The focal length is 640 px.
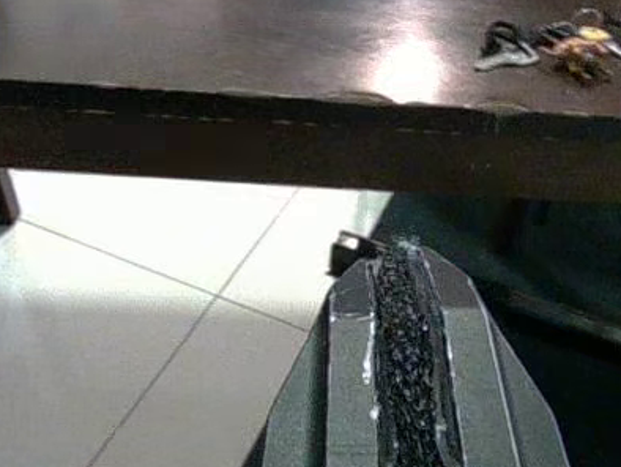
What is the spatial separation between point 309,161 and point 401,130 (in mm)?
53

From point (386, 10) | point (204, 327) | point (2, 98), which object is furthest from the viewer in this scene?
point (204, 327)

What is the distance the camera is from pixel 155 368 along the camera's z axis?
1074 mm

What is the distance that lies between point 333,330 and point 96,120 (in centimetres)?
28.7

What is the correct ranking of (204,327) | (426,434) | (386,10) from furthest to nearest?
(204,327) → (386,10) → (426,434)

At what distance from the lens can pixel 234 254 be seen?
4.167 feet

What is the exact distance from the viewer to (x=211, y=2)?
16.75 inches

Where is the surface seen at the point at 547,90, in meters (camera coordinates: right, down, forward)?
(0.132, -0.079, 0.353)

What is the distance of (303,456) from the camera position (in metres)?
0.07

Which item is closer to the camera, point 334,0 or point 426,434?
point 426,434

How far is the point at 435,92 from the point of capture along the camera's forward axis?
0.35 metres

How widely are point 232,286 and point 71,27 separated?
853 millimetres

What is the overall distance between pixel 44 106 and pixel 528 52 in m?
0.28

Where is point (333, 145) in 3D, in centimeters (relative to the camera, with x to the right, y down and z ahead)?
(1.2, -4.7, 34.9)

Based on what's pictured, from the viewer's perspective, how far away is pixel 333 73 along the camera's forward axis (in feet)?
1.17

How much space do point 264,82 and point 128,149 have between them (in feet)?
0.27

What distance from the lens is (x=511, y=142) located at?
0.34 metres

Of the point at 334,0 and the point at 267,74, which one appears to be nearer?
the point at 267,74

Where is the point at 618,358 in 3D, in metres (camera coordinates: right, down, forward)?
(0.470, 0.192, 0.986)

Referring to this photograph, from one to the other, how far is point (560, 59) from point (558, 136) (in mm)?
70

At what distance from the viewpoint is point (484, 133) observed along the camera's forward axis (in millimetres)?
340

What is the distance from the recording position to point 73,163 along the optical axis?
14.24 inches
